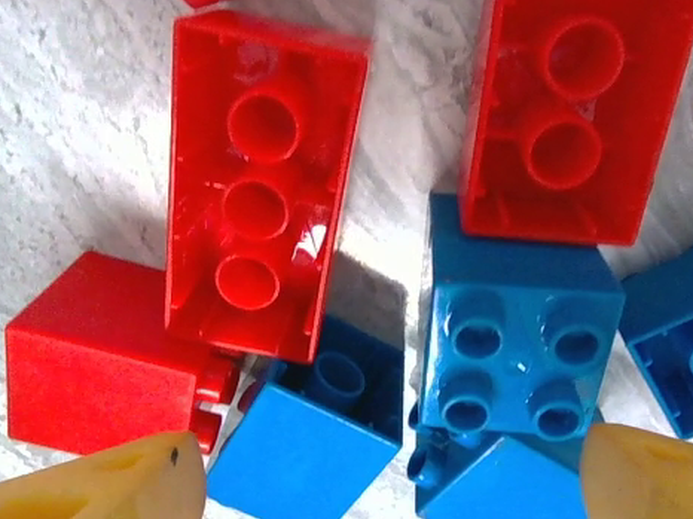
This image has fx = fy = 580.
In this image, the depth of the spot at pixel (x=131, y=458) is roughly 8.4cm.
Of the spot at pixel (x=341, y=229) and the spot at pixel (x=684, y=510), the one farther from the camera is the spot at pixel (x=341, y=229).
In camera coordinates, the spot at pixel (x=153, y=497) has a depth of 7.9cm.
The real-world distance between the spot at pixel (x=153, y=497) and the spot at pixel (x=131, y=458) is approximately 0.8cm.
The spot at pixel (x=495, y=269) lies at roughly 9.7cm from the camera.
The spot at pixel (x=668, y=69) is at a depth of 8.7cm.
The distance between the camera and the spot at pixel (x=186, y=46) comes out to 9.5cm.
